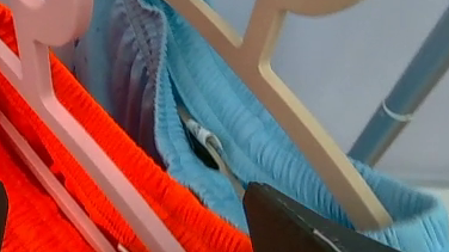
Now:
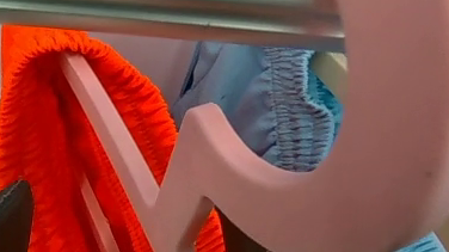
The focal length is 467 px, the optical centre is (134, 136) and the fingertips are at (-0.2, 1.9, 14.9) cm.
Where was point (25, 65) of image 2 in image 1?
out of view
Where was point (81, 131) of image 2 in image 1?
out of view
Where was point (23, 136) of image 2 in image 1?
out of view
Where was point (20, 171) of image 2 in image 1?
out of view
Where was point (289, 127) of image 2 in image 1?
[142, 33]
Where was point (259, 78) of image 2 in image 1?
[116, 3]
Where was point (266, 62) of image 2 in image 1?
out of view
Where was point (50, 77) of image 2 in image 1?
out of view
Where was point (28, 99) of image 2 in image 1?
out of view
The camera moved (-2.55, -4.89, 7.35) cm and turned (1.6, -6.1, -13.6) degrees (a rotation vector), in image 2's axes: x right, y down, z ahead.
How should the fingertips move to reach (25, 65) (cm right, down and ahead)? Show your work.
Match in image 1: out of view, so can't triangulate
Depth by eye ≈ 18.7 cm
Right of the camera = (x - centre x) · depth / focal length = (25 - 134) · 18.7 / 467 = -4.4 cm
Down from the camera = (y - centre y) · depth / focal length = (65 - 136) · 18.7 / 467 = -2.8 cm
Offset = (right, down, depth) - fingertips = (-4.4, -2.8, 18.7) - (-0.2, 1.9, 14.9) = (-4.2, -4.7, 3.8) cm
Between the fingers? no
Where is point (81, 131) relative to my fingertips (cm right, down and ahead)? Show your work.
Match in image 1: out of view, so can't triangulate
Depth by eye ≈ 23.1 cm
Right of the camera = (x - centre x) · depth / focal length = (81 - 134) · 23.1 / 467 = -2.6 cm
Down from the camera = (y - centre y) · depth / focal length = (131 - 136) · 23.1 / 467 = -0.2 cm
Offset = (right, down, depth) - fingertips = (-2.6, -0.2, 23.1) - (-0.2, 1.9, 14.9) = (-2.4, -2.1, 8.2) cm
Between the fingers? no
